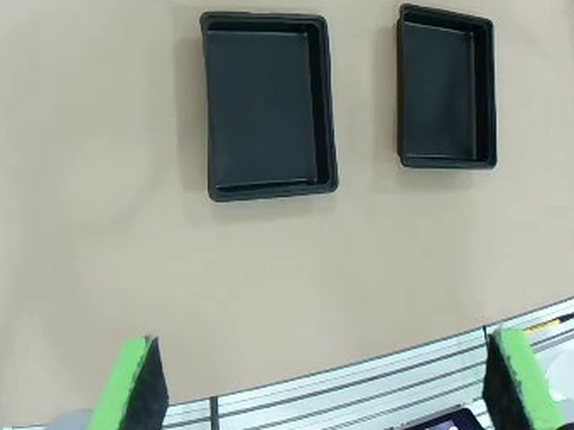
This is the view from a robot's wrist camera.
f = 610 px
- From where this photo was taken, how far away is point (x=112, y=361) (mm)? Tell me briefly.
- Close to 595 mm.
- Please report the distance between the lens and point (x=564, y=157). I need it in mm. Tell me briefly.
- 789 mm from the camera.
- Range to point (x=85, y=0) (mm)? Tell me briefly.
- 563 mm from the camera.
